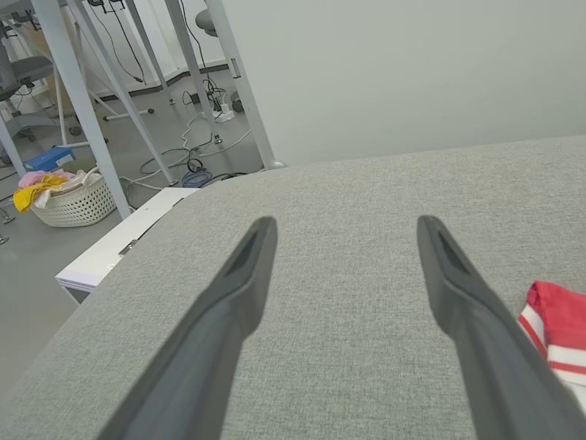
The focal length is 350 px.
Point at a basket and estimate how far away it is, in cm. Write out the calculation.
Pixel: (78, 207)
Opposite edges: (68, 192), (79, 225)
Span in pixels = √((79 - 68)² + (225 - 192)²) = 35 px
Physical span ≈ 11.9 cm
Distance from the camera = focal length · physical span / span in pixels = 350 · 11.9 / 35 = 119.0 cm
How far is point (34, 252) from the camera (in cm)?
124.0
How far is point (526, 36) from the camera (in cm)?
51.8
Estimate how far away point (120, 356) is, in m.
0.256
